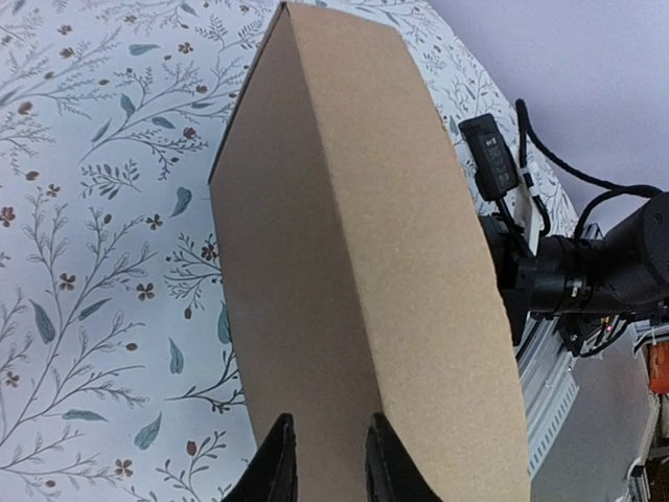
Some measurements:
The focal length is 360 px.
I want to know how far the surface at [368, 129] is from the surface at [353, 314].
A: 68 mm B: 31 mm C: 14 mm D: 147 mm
A: 68 mm
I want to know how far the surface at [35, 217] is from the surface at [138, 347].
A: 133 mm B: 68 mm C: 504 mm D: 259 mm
A: 133 mm
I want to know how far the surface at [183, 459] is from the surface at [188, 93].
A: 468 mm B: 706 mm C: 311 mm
C: 311 mm
